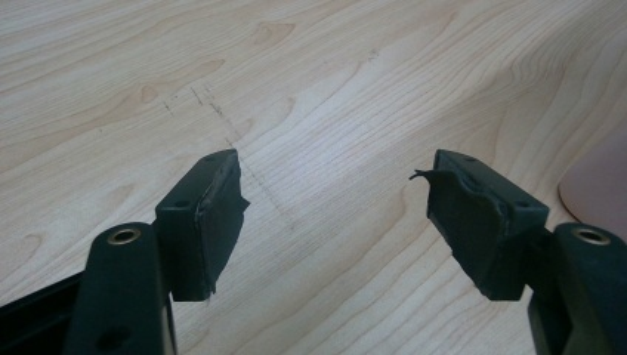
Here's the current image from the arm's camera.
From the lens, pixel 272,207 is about 19cm away.
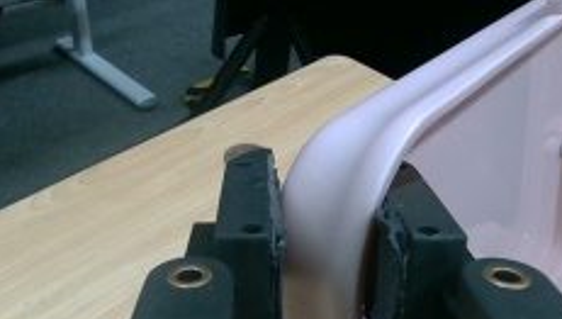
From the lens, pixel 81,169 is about 144cm away.
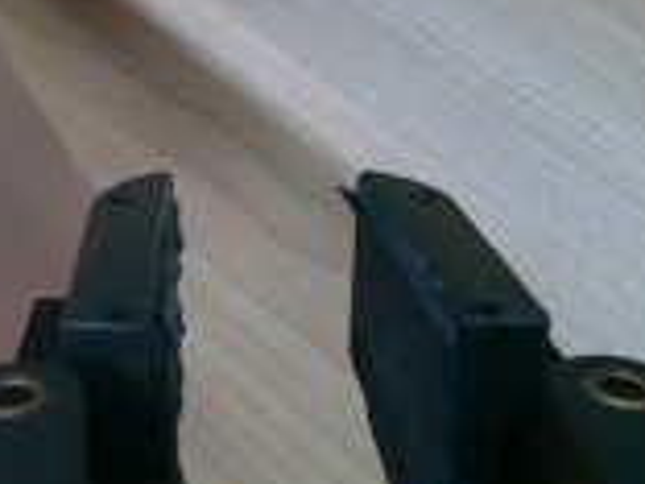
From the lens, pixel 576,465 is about 7cm away.
